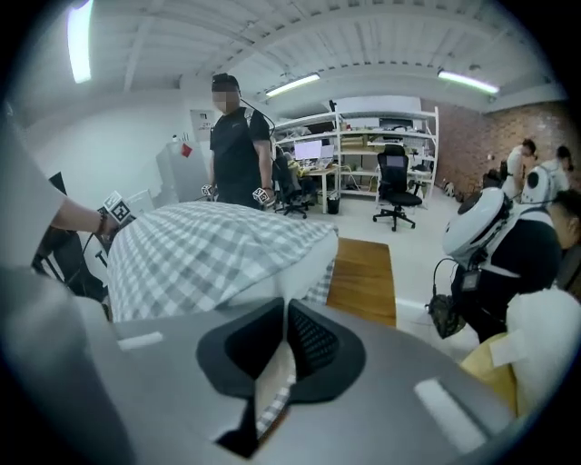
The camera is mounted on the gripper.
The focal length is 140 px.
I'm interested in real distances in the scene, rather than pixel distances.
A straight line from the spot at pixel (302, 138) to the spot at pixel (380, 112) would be 1.96 m long.
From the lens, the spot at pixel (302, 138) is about 3.01 m away.
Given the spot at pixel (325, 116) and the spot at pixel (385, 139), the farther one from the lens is the spot at pixel (325, 116).
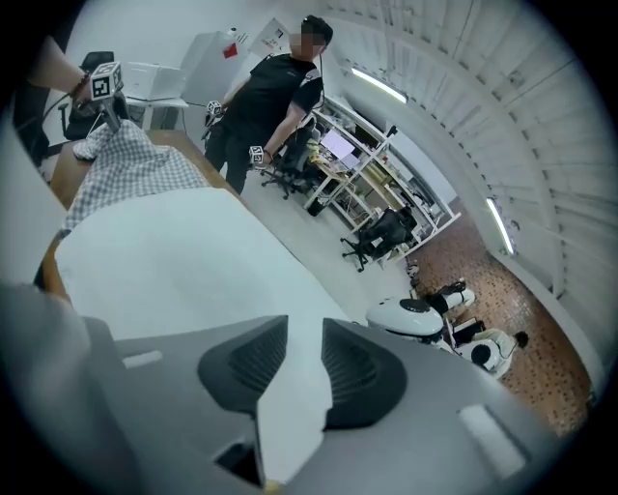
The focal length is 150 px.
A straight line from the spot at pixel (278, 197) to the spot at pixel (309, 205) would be 0.56 m long.
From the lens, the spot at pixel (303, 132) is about 1.73 m away.
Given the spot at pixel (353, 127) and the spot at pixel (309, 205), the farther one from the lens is the spot at pixel (353, 127).
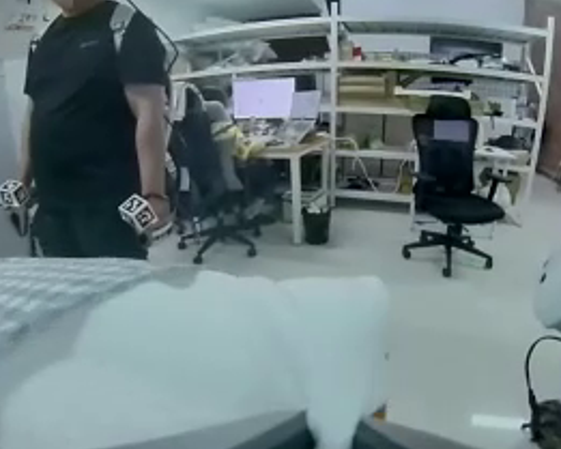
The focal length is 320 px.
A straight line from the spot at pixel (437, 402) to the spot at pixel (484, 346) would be 0.49 m long.
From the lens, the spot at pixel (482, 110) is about 2.74 m away.
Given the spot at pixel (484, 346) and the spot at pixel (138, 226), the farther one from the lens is the spot at pixel (484, 346).
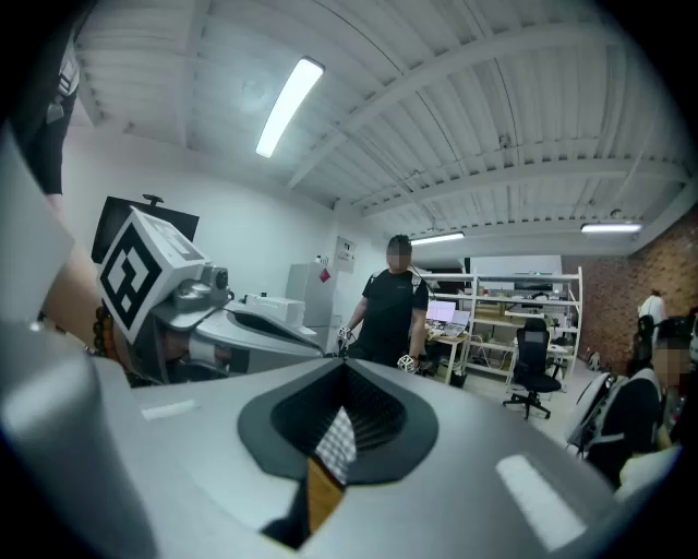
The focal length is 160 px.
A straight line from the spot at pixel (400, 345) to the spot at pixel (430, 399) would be 1.38 m long.
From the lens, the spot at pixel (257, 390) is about 0.06 m away.
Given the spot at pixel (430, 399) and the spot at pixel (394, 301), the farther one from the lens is the spot at pixel (394, 301).
